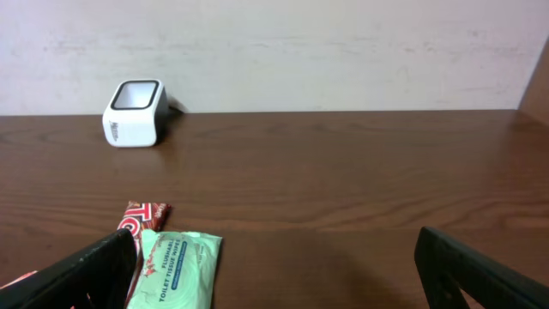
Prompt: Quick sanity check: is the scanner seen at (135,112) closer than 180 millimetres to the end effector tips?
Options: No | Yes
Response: No

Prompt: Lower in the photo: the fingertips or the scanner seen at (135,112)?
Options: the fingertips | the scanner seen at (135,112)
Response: the fingertips

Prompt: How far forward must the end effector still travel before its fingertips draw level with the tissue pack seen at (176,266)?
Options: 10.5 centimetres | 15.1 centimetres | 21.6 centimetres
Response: 10.5 centimetres

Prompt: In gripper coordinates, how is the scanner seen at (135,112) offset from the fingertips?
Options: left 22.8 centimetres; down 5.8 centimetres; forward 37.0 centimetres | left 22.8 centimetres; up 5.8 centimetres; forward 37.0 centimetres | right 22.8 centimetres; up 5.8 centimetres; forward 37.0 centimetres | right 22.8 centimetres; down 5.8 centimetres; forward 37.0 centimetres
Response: left 22.8 centimetres; down 5.8 centimetres; forward 37.0 centimetres

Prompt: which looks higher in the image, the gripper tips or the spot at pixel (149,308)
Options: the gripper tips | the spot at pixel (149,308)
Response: the gripper tips

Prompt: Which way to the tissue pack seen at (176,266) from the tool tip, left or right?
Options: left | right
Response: left

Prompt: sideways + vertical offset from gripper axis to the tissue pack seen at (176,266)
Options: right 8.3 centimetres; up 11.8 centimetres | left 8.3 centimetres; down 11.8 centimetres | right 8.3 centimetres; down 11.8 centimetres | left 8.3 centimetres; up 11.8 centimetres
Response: left 8.3 centimetres; down 11.8 centimetres

